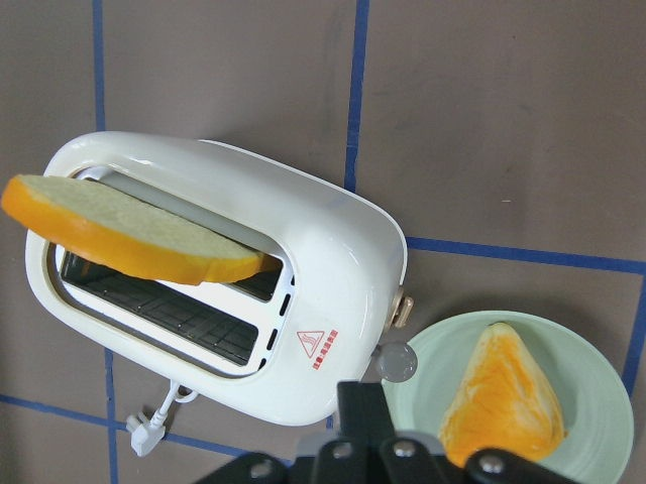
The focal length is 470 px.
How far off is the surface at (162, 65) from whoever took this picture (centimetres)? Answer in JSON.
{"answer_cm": 41.8}
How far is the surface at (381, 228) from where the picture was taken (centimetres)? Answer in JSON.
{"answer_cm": 32.2}
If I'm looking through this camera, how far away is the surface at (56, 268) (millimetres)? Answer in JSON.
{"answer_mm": 289}
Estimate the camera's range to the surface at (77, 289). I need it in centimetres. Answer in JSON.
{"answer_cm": 29.0}
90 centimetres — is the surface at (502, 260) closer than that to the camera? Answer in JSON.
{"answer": true}
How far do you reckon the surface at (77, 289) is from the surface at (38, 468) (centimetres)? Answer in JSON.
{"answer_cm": 40.8}
